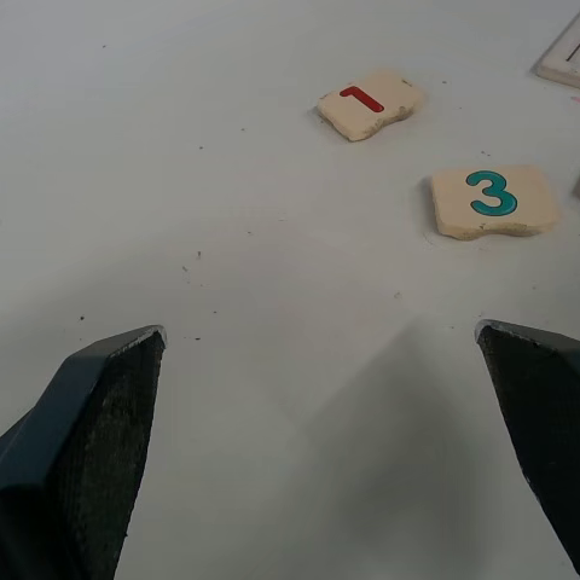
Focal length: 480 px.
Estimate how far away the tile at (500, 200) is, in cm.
15.2
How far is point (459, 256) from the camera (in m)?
0.14
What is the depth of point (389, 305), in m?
0.13
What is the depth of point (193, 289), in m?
0.14
